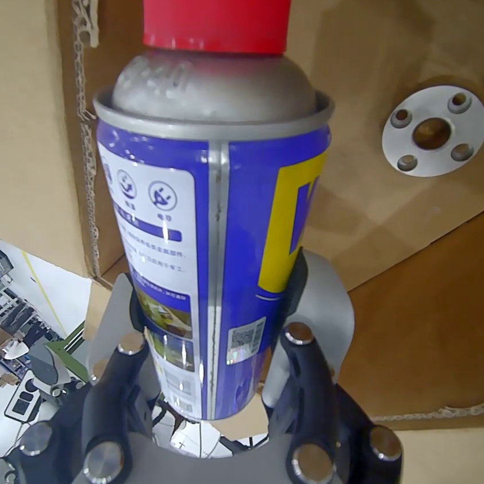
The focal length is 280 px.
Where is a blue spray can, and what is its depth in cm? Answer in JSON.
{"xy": [206, 211], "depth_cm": 6.7}
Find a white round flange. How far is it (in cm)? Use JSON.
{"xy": [434, 133], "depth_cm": 16.1}
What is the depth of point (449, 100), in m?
0.143
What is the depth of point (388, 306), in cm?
22.3
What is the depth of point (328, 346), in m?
0.091
